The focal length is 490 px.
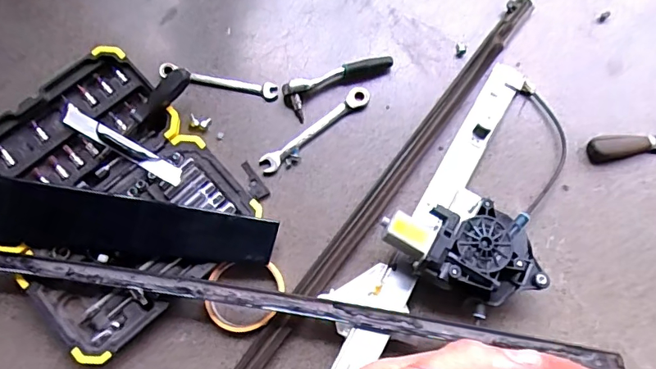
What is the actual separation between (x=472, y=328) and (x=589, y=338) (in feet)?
0.500

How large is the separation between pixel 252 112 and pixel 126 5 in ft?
0.756

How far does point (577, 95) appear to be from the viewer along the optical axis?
0.658 metres

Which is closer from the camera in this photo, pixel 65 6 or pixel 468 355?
pixel 468 355

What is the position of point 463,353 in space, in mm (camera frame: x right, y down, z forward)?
(53, 66, 189)

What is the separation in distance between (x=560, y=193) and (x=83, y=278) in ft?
1.919

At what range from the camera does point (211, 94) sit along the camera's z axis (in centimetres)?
63.6

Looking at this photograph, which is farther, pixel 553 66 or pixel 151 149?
pixel 553 66

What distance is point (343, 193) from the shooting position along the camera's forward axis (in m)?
0.615

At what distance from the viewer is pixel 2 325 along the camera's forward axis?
0.562 metres

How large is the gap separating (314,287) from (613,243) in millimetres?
381

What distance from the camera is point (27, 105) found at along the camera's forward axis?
59.8cm

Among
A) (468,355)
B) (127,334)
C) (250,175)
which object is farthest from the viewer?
(250,175)

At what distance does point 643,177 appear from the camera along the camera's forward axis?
2.082 ft

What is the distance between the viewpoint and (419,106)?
64.4 centimetres

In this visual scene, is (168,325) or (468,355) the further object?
(168,325)

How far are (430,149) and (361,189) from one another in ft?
0.353

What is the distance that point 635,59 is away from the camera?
680 millimetres

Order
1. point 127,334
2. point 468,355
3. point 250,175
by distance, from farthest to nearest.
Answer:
point 250,175, point 127,334, point 468,355

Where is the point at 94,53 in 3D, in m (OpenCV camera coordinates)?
(-0.293, -0.164, 0.611)

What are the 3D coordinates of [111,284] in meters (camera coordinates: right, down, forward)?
(-0.243, 0.112, 0.544)

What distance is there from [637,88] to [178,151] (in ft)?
2.038

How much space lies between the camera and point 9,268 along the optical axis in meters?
0.549
